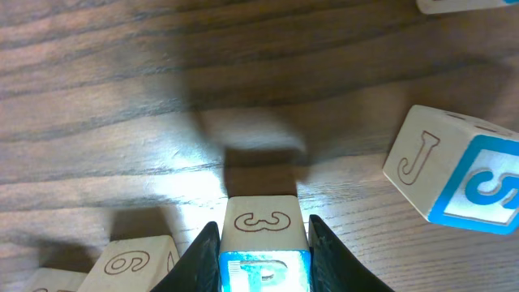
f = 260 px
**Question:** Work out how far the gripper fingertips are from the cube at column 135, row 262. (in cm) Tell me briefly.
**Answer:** Right now, the cube at column 135, row 262 is 5.0 cm from the gripper tips.

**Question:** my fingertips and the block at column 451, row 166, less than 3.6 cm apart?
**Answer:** nope

